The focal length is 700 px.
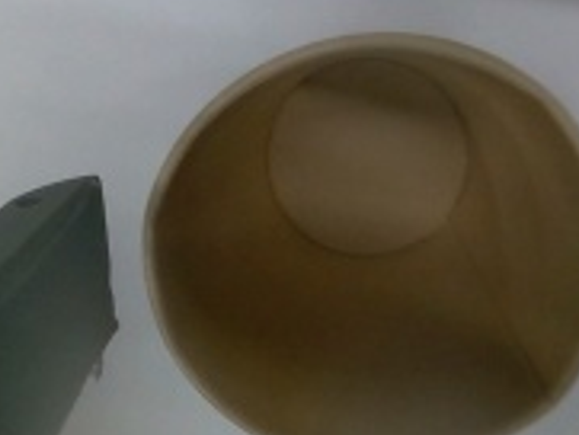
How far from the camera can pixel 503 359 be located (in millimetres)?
129

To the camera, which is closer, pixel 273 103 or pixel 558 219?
pixel 558 219

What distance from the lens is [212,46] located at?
0.583ft

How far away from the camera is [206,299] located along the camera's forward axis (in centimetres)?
13.1

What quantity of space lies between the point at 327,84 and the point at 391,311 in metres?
0.059

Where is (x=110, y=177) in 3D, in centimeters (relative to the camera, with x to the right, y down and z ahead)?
(-4.8, -1.1, 19.1)

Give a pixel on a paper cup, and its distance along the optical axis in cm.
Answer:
(382, 247), 18.7 cm

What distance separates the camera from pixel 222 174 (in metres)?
0.149

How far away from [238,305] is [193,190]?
2.7cm

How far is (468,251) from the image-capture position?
16.6 centimetres

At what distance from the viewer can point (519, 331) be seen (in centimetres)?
13.1

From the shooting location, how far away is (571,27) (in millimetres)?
168

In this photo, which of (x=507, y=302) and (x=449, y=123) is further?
(x=449, y=123)

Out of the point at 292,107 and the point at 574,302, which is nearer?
the point at 574,302

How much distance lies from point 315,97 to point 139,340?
87 millimetres

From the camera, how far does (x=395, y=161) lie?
180 millimetres

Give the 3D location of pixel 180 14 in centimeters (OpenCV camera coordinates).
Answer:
(-2.7, -5.2, 17.6)
